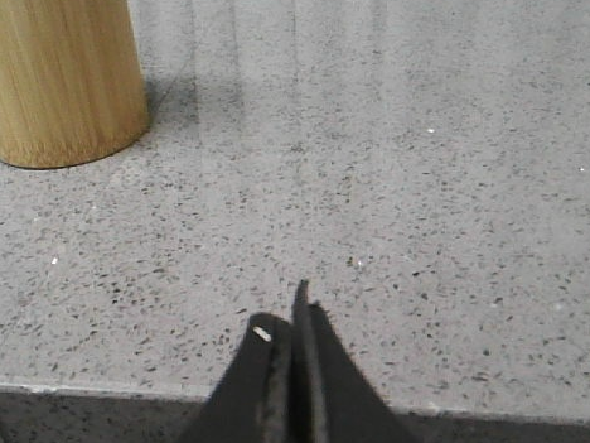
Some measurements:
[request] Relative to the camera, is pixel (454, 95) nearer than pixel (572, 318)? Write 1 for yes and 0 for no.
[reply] 0
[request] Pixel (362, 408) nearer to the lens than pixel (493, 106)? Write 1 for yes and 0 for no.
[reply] 1
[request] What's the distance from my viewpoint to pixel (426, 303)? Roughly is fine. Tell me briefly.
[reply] Pixel (426, 303) sits about 21 cm away.
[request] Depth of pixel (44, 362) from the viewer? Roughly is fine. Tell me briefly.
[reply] I'd say 20 cm.
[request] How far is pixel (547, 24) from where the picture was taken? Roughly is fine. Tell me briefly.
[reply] The camera is 42 cm from pixel (547, 24).
